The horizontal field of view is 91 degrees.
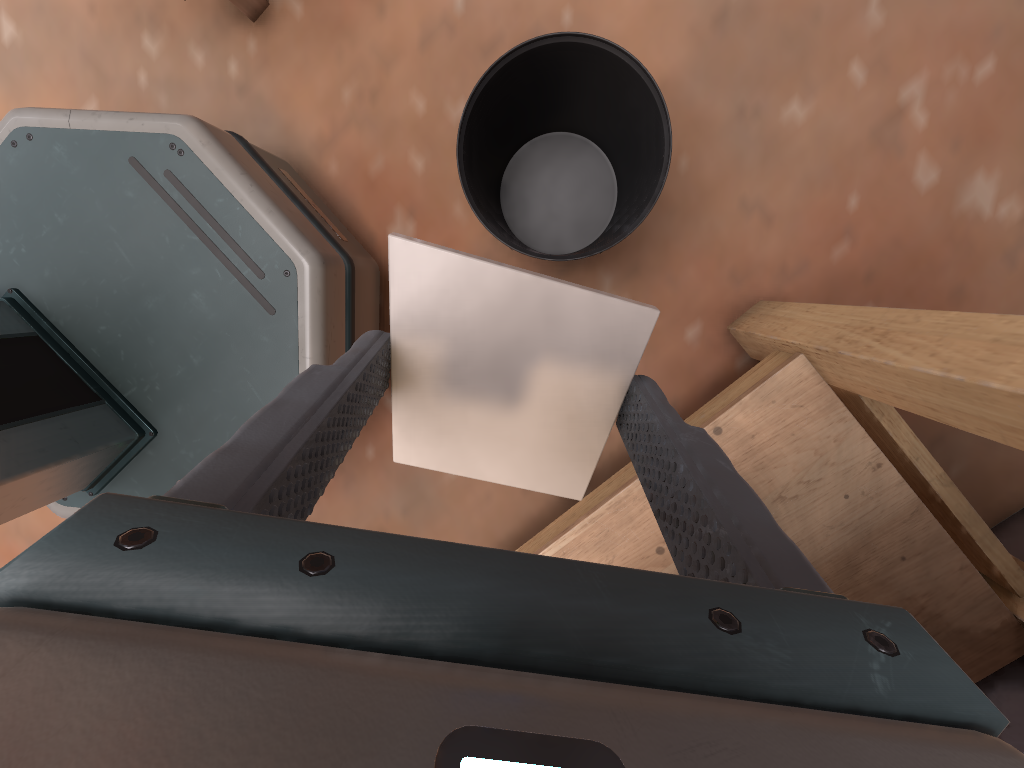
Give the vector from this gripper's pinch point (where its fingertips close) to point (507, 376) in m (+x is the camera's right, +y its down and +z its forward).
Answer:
(0.000, -0.001, -0.009)

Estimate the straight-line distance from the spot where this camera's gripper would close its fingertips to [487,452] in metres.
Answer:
0.032

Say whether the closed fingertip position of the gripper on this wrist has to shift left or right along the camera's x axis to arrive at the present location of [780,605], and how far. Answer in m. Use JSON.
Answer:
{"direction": "right", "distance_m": 0.043}

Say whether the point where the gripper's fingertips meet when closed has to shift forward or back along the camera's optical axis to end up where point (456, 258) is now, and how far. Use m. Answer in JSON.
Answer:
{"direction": "back", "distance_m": 0.026}

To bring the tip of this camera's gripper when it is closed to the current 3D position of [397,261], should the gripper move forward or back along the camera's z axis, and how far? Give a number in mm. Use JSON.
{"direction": "back", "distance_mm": 26}

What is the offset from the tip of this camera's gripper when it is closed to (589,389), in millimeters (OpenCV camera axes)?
(33, 4, -7)

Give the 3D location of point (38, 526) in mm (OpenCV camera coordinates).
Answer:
(-962, 289, 1013)

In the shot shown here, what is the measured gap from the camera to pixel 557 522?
0.742m

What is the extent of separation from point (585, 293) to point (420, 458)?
9.8 centimetres

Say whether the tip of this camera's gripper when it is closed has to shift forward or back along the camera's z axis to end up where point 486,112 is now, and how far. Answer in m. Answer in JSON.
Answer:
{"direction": "forward", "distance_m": 0.401}

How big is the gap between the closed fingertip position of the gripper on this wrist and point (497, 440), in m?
0.026

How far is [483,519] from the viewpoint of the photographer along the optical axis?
939 mm

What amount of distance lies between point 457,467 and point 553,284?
8.8 centimetres

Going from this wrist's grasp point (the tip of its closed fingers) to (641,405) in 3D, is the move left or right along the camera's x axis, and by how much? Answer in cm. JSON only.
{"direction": "right", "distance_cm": 4.9}

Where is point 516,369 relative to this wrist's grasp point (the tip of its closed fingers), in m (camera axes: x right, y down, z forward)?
(0.003, -0.004, -0.010)

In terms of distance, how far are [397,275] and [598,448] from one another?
0.108 m

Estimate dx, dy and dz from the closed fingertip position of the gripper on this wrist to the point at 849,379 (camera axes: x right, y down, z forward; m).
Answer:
(0.368, -0.003, 0.334)

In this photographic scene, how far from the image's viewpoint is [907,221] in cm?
79.1

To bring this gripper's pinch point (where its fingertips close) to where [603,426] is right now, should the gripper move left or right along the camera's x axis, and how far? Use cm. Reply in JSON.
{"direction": "right", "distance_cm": 4.0}

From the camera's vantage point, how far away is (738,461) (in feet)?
2.078
